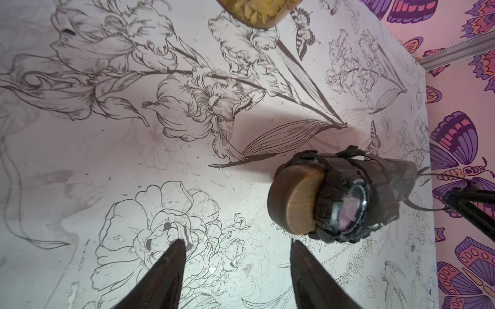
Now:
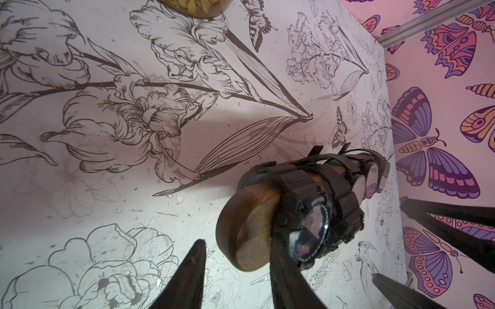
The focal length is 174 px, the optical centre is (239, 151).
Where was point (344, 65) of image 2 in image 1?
[381, 82]
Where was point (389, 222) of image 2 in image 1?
[421, 251]
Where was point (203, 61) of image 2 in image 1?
[257, 63]
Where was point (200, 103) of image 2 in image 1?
[251, 97]
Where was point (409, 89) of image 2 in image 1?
[452, 113]
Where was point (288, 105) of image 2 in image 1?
[325, 111]
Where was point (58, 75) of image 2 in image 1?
[158, 61]
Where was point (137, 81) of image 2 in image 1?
[207, 73]
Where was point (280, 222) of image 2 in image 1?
[325, 194]
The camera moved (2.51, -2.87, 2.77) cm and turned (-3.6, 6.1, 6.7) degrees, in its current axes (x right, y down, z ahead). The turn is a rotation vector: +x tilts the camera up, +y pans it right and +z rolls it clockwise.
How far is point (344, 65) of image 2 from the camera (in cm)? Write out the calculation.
In image 1: (381, 82)
Lens distortion: small, but non-square pixels can throw off triangulation
Depth by eye ≈ 40.0 cm
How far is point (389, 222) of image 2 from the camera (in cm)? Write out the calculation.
In image 1: (421, 251)
Lens distortion: small, but non-square pixels can throw off triangulation
Depth by eye ≈ 48.6 cm
